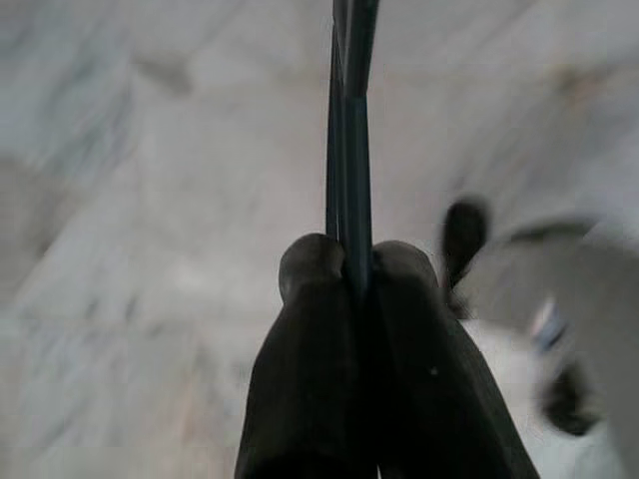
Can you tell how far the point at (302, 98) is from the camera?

Somewhere near 62.3 centimeters.

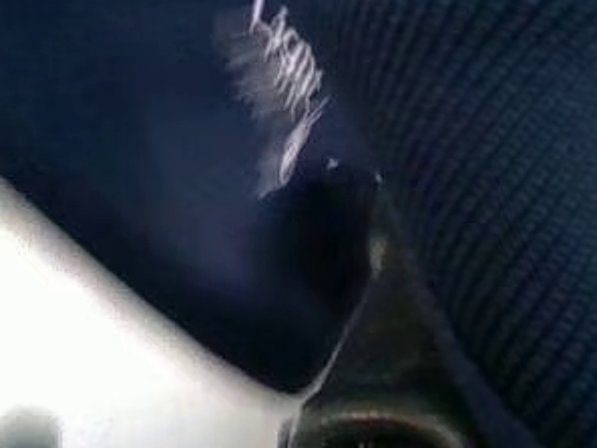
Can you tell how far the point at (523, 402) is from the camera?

Somewhere near 5.7 centimeters.

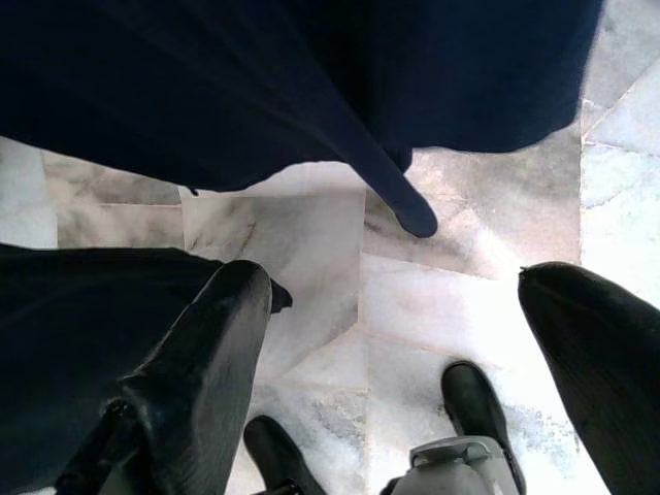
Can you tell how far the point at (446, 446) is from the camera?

Somewhere near 32.8 centimeters.

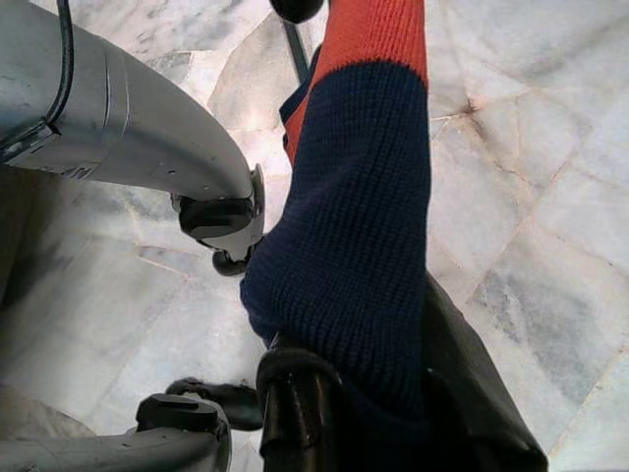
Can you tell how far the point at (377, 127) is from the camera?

Somewhere near 6.8 centimeters.

